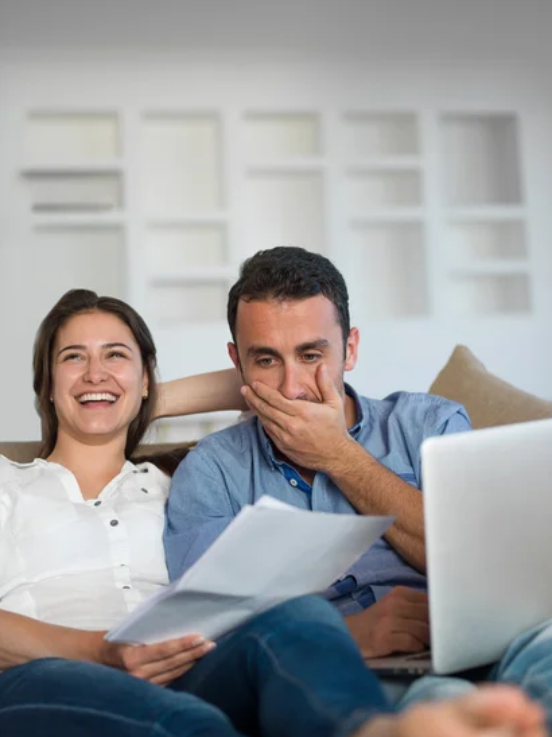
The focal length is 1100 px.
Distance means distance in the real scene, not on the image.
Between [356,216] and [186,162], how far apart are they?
0.84 meters

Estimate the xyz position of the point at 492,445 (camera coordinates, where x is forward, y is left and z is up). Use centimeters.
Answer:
(139, -27, -10)

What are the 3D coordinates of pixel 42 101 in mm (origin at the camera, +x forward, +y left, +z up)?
(4716, 1001, 1142)

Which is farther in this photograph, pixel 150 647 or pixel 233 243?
pixel 233 243

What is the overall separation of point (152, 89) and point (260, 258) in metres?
2.91

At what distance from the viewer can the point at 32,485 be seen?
2.05 meters

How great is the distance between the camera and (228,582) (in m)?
1.40

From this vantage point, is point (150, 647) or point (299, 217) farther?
point (299, 217)

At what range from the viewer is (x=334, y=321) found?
208 centimetres

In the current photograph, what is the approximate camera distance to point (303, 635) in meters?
1.36

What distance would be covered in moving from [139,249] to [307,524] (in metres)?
3.44

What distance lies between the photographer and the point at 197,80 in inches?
192

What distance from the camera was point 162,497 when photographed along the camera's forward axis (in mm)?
2111

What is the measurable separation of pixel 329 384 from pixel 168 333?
2.60 meters

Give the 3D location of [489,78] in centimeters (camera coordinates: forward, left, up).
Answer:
(515, -100, 136)

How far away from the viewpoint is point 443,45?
16.9ft

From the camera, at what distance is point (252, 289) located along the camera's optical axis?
2085 millimetres

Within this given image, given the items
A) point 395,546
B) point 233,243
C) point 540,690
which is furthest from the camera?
point 233,243

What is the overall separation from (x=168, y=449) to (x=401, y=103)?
3079 mm

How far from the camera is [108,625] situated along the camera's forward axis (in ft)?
6.11

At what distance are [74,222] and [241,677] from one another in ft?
11.6

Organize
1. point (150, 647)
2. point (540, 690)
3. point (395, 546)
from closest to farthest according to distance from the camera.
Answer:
point (540, 690)
point (150, 647)
point (395, 546)

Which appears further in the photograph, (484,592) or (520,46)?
(520,46)
